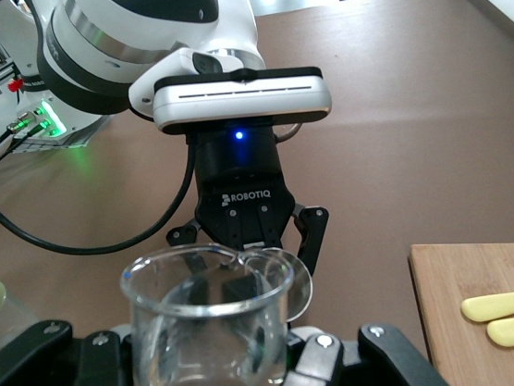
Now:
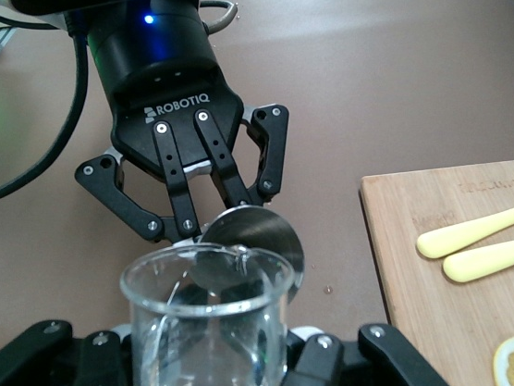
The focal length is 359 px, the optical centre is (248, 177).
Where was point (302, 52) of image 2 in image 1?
[360, 137]
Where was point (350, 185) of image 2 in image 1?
[400, 252]
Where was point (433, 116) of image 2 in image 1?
[480, 198]
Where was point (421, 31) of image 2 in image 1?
[469, 126]
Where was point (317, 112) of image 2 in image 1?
[372, 188]
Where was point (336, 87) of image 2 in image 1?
[389, 168]
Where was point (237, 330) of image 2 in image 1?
moved
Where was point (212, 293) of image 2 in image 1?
moved
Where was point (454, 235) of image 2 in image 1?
[498, 303]
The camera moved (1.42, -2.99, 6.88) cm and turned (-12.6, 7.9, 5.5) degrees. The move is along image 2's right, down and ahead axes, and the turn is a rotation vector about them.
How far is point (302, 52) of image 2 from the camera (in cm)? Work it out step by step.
In image 1: (360, 137)
Lens distortion: small
With the camera's turn undone = (360, 137) rotated by (12.6, -7.9, -5.5) degrees = (304, 48)
Shift in y = 48 - 52 = -4 px, too small to triangulate
Depth ≈ 51.5 cm
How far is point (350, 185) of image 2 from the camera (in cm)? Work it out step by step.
In image 1: (400, 252)
Lens distortion: small
With the camera's turn undone = (400, 252) rotated by (12.6, -7.9, -5.5) degrees = (345, 159)
Shift in y = 159 - 185 = -26 px
Pixels from centre = 159 - 177 = -18 px
Depth = (focal length * move down - pixels from centre * move ahead) / shift = (359 * (-2.99) - (-18) * 6.88) / (-26) = (-1073.41 - (-123.84)) / (-26) = -949.57 / (-26) = 36.5 cm
